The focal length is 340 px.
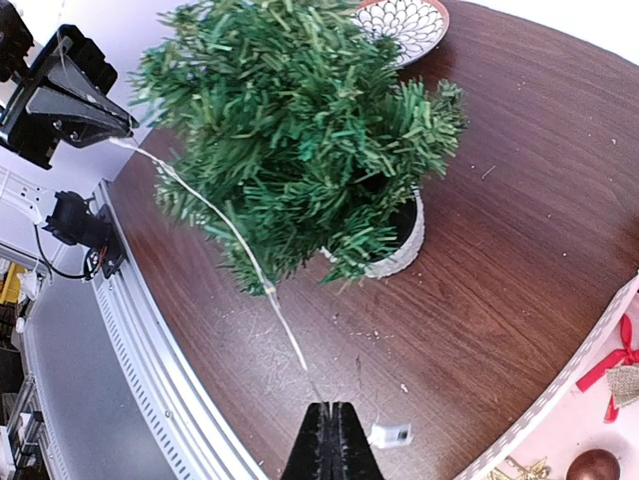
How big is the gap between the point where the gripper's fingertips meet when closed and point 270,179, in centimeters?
10.9

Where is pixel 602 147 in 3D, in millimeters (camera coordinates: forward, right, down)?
(283, 313, -101)

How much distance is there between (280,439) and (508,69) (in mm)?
531

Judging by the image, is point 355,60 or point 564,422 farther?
point 564,422

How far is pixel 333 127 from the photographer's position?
14.3 centimetres

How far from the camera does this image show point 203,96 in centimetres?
13.2

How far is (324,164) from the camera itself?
0.146 meters

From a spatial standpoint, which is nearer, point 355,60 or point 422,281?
point 355,60

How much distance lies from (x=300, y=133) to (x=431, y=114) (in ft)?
0.209

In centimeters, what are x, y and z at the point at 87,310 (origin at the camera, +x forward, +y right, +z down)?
(55.1, -47.3, 14.6)

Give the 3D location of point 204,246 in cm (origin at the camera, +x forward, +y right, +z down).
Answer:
(46.9, -17.4, 1.3)

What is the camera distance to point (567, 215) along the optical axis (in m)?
0.282

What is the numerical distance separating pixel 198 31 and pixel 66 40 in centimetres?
14.7

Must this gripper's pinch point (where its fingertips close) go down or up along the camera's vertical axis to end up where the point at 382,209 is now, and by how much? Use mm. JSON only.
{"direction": "up", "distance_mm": 68}

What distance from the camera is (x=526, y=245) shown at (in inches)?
11.48

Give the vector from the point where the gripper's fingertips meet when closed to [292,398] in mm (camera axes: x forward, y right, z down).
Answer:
(242, -36, 117)

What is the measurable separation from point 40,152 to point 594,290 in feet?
1.612

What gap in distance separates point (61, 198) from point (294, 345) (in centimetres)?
48.9

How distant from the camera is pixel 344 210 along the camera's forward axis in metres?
0.167

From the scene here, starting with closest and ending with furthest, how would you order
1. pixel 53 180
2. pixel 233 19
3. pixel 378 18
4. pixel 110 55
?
pixel 233 19 < pixel 378 18 < pixel 110 55 < pixel 53 180

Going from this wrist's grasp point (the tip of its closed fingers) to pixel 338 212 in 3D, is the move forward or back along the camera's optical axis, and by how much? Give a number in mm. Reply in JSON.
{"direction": "forward", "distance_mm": 71}

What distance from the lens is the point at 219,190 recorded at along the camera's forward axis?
162 millimetres

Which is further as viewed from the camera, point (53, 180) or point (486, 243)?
point (53, 180)

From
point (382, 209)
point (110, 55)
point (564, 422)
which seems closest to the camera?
point (382, 209)

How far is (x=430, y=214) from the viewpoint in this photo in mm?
346

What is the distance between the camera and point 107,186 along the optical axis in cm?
71.4

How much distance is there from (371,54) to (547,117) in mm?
305
